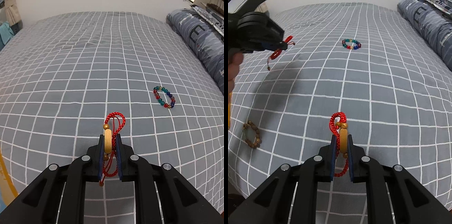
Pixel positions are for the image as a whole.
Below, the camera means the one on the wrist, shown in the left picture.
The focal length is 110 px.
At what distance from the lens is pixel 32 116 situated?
0.600ft

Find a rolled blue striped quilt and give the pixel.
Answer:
(213, 51)

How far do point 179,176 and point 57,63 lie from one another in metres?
0.384

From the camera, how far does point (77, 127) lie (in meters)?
0.185

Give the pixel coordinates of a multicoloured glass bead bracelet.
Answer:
(164, 97)

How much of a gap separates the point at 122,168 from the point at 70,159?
121 mm

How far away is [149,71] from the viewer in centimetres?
29.7

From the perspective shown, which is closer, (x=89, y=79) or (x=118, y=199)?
(x=118, y=199)

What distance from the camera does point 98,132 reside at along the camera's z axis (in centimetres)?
18.4

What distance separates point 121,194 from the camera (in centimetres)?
13.2

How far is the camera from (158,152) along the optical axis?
0.172 meters

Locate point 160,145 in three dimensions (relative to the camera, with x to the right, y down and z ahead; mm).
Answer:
(94, 63, 180)

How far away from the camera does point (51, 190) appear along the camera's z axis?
41 millimetres

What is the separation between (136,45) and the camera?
39.4 cm

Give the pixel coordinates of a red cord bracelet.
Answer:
(112, 131)

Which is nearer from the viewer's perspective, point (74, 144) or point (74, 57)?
point (74, 144)

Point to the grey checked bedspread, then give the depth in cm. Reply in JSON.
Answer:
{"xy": [58, 86], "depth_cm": 23.4}

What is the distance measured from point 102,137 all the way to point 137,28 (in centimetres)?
70.6

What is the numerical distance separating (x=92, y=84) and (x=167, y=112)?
19.0cm

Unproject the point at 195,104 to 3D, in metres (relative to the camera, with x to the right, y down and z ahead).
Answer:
(0.252, -0.022, 0.245)

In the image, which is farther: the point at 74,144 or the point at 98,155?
the point at 74,144
